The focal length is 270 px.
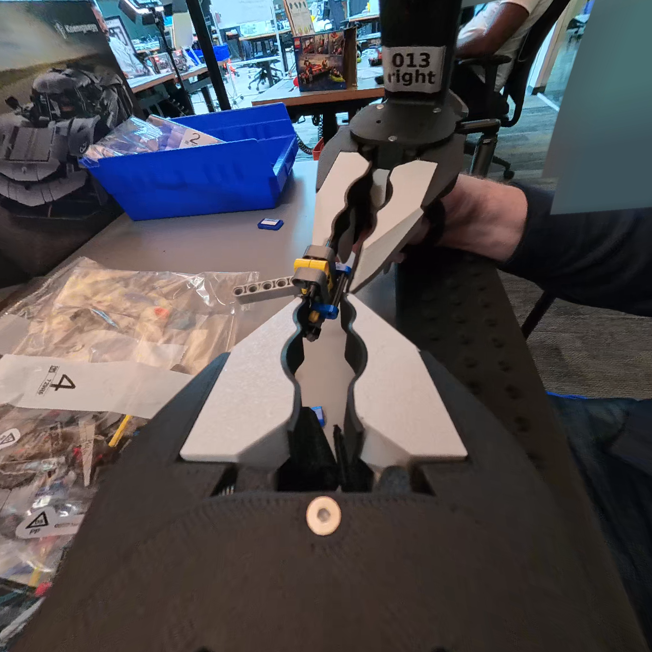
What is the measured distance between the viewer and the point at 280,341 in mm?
99

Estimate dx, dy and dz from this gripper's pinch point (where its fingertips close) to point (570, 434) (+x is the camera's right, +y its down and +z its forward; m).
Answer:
(0.260, 0.131, 0.139)

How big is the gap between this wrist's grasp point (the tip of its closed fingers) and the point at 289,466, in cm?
11.6

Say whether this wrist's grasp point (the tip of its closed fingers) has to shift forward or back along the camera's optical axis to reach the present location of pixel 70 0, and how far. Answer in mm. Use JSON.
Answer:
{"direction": "forward", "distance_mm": 266}

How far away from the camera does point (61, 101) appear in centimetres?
41.3

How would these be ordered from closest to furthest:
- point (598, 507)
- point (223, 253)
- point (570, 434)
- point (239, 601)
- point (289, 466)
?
point (239, 601) → point (289, 466) → point (598, 507) → point (570, 434) → point (223, 253)

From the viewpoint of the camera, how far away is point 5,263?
0.37m

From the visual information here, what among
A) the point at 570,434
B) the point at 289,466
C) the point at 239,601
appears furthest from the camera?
the point at 570,434

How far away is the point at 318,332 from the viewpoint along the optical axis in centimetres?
14.9

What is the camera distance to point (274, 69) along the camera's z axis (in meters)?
4.54

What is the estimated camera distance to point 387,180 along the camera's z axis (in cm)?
17.2

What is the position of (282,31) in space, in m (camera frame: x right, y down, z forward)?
(-0.679, -4.551, 4.226)

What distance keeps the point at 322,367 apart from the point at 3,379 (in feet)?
0.81

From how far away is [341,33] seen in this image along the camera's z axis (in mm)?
1164

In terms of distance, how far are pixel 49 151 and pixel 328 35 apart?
1337 millimetres

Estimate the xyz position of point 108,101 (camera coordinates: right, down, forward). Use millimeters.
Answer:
(-381, -394, 479)

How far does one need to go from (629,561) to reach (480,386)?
21.9 centimetres

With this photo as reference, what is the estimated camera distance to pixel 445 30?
0.503 ft

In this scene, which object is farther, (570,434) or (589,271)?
(570,434)

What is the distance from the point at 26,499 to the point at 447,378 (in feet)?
0.85

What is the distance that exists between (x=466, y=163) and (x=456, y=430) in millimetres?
2318

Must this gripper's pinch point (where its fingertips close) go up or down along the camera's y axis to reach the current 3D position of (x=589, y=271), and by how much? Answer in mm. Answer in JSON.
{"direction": "up", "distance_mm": 37}

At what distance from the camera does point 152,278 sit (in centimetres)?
28.9

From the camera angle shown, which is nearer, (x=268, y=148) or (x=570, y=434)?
(x=570, y=434)

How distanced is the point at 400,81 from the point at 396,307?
16.8 cm

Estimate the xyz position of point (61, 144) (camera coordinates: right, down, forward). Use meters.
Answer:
(-0.402, -0.276, 0.416)
